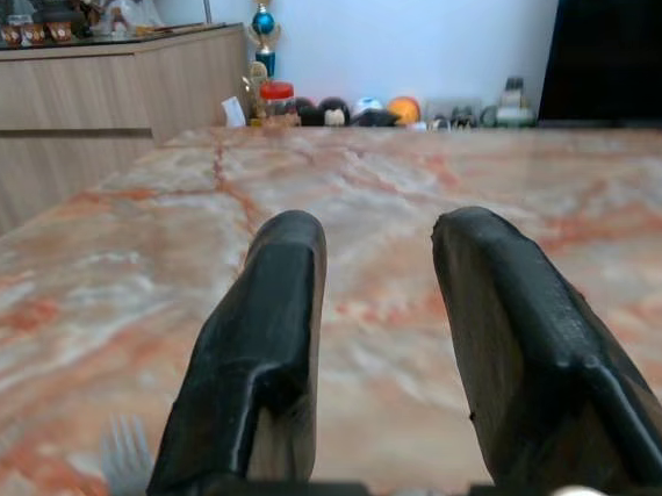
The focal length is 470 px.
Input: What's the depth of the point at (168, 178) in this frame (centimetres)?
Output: I'd estimate 68.5 centimetres.
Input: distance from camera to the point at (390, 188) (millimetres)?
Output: 614 millimetres or so.
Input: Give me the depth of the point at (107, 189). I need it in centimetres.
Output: I'd say 65.1 centimetres.
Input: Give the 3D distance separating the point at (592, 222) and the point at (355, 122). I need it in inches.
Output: Around 28.9 inches, point to point.
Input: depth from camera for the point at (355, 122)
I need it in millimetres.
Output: Its depth is about 1148 millimetres.
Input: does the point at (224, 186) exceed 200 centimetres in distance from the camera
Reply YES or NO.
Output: NO
